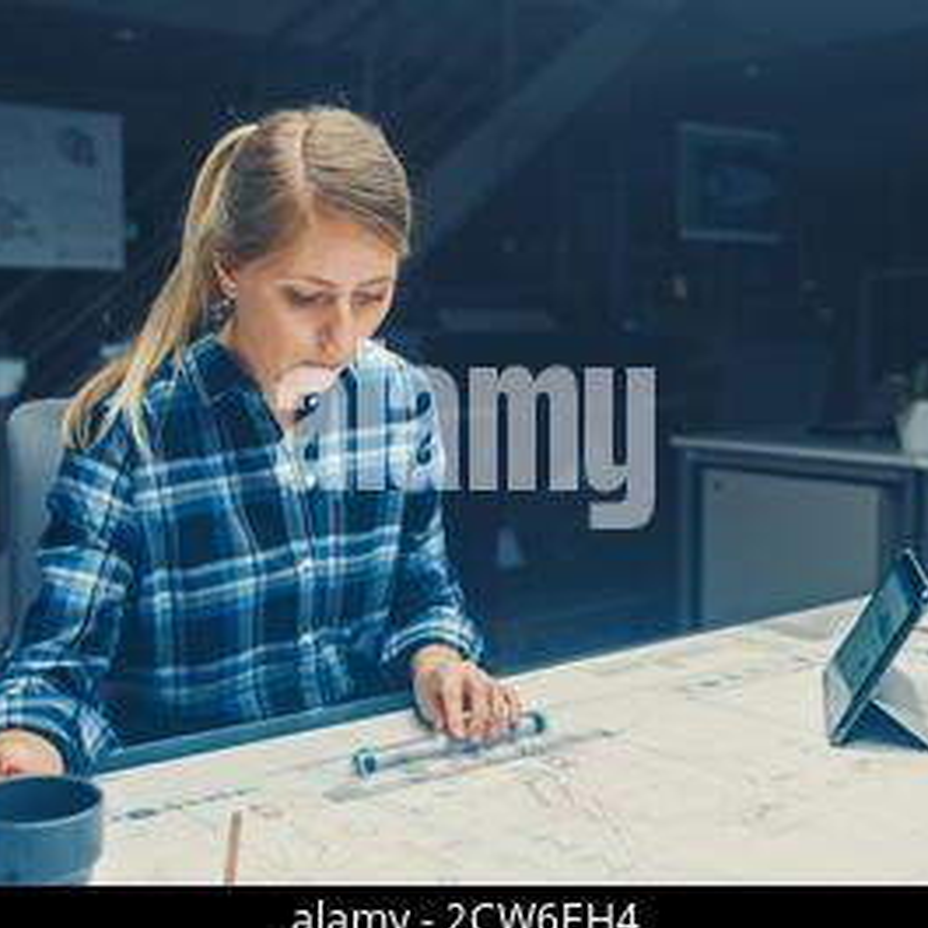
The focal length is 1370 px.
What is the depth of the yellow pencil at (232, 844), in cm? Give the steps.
Opposite edges: (237, 811), (229, 886)
Physical size across the view ≈ 5.3 cm
Size in the image = √((237 − 229)² + (886 − 811)²) = 75 px
Distance = focal length × physical size ÷ size in the image = 1370 × 5.3 ÷ 75 = 96.8 cm
